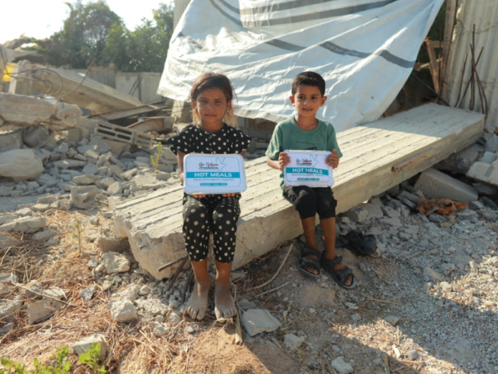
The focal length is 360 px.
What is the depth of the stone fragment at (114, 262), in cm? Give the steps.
Edges: (102, 262), (130, 262)
Actual size: about 18.4 cm
Size in pixels = 130 - 102 = 28 px
Depth = focal length * actual size / size in pixels = 360 * 18.4 / 28 = 236.6 cm
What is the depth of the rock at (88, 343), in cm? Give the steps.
Edges: (71, 346), (108, 346)
Actual size: about 18.6 cm
Size in pixels = 108 - 71 = 37 px
Depth = focal length * actual size / size in pixels = 360 * 18.6 / 37 = 181.0 cm
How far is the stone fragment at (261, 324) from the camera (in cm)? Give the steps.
Edges: (241, 322), (280, 322)
Actual size: about 21.4 cm
Size in pixels = 280 - 241 = 39 px
Depth = focal length * actual size / size in pixels = 360 * 21.4 / 39 = 197.5 cm
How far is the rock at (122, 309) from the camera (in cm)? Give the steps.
Edges: (109, 310), (136, 311)
Actual size: about 15.0 cm
Size in pixels = sqrt((136 - 109)^2 + (311 - 310)^2) = 27 px
Depth = focal length * actual size / size in pixels = 360 * 15.0 / 27 = 200.0 cm
